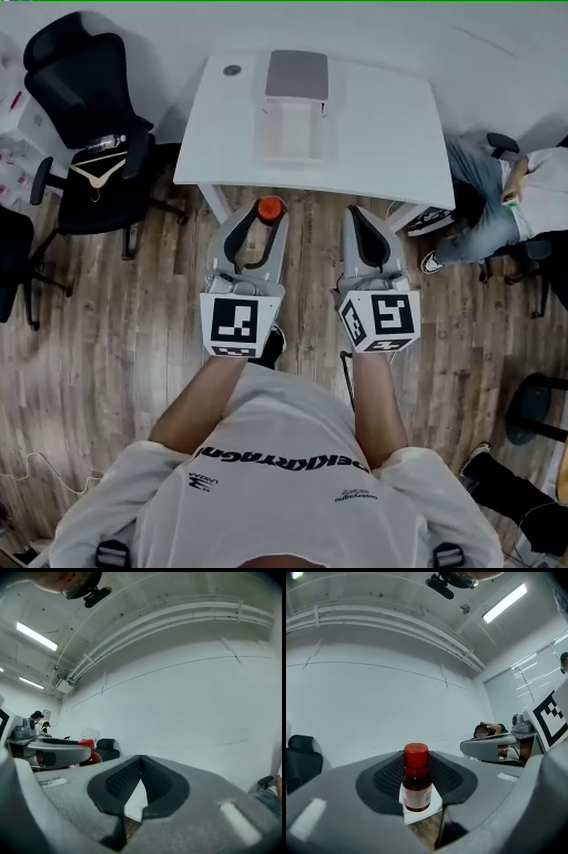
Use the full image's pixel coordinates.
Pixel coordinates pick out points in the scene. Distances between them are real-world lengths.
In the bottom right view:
dist the point at (372, 645) to the point at (472, 660) = 233.0 cm.
the point at (425, 672) z-depth = 141.8 cm.
the point at (345, 669) camera depth = 67.6 cm.
proximity winner the point at (341, 721) vs the point at (372, 645) = The point at (341, 721).
line length the point at (461, 688) to the point at (345, 669) = 223.2 cm.
lens-to-point at (461, 688) distance = 192.1 cm.
